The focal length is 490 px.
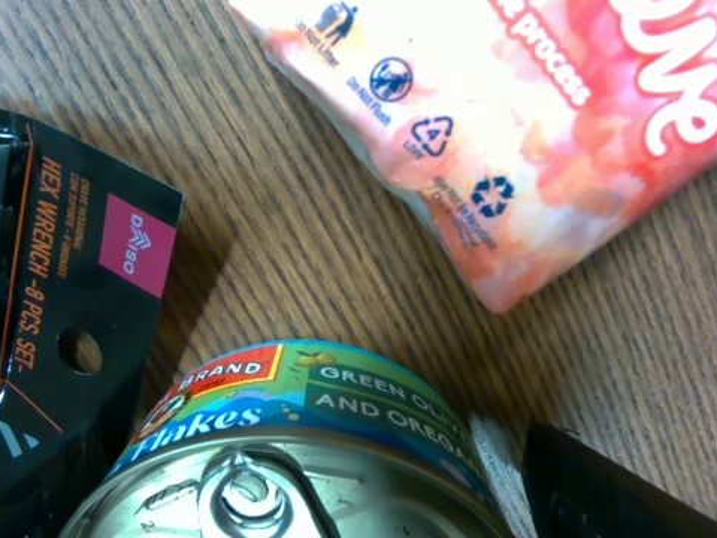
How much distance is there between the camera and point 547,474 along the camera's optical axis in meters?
0.089

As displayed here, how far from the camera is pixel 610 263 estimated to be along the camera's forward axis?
90 mm

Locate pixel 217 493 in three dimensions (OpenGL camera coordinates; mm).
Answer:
(-18, -29, -61)

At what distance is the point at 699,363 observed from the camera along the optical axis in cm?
9.6

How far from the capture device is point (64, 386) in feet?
0.273

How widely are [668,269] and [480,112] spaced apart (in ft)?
0.195

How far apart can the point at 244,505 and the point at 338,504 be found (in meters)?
0.012

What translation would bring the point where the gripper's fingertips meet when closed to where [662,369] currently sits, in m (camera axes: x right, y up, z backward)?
(0.066, 0.016, -0.002)

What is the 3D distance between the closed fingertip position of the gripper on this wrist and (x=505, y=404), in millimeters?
38

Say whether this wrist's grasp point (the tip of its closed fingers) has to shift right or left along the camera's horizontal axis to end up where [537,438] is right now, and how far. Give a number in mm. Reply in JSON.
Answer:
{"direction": "right", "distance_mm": 42}

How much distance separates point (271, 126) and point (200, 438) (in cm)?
5.1

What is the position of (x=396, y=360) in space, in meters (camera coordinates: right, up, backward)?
(0.007, -0.018, -0.094)

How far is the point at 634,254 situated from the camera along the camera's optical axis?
90 mm

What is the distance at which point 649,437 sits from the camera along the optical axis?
0.328 feet

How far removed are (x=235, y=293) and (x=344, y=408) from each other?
0.105 feet

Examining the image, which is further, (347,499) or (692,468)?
(692,468)

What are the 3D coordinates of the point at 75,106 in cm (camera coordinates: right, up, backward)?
(-4.9, 2.8, -7.9)

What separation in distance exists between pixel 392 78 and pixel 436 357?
0.189 feet

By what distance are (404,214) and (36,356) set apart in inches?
2.75

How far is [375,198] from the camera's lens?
0.085 m

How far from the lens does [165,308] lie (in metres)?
0.089

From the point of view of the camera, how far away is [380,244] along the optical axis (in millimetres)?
87

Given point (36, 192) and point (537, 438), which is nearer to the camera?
point (36, 192)
